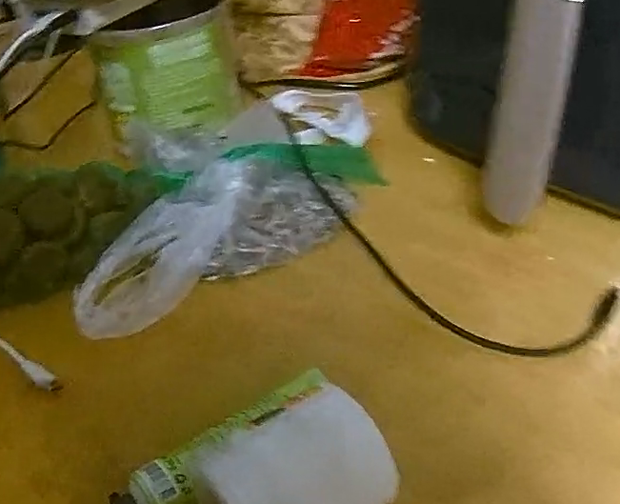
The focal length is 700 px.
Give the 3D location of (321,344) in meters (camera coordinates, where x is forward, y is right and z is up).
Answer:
(0.350, 0.006, -0.045)

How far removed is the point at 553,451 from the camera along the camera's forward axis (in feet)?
0.964

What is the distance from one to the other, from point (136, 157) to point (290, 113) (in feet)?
0.366

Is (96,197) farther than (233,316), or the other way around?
(96,197)

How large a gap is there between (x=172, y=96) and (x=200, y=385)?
22.0 cm

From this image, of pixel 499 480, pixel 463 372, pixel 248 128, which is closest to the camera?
pixel 499 480

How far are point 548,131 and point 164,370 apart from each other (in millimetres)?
225

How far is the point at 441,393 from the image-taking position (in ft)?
1.057

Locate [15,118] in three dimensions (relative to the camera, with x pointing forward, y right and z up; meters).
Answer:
(0.583, -0.252, 0.127)

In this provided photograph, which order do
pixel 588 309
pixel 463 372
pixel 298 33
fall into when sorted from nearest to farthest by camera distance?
pixel 463 372
pixel 588 309
pixel 298 33

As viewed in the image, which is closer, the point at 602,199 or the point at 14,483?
the point at 14,483

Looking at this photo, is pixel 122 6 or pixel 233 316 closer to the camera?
pixel 233 316

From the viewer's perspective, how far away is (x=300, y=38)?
0.624 meters

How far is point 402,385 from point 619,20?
0.227 metres

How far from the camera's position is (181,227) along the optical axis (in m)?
0.388

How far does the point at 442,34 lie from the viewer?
0.435 m

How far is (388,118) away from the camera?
1.740 ft

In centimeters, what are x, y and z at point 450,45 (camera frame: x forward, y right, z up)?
(43.2, 8.6, 13.3)

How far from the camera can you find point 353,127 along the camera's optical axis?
47.5 centimetres

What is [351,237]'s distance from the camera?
0.417 m

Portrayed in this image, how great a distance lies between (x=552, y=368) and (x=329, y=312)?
117 millimetres

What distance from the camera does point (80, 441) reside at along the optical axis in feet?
1.017

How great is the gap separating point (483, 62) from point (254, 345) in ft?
0.723
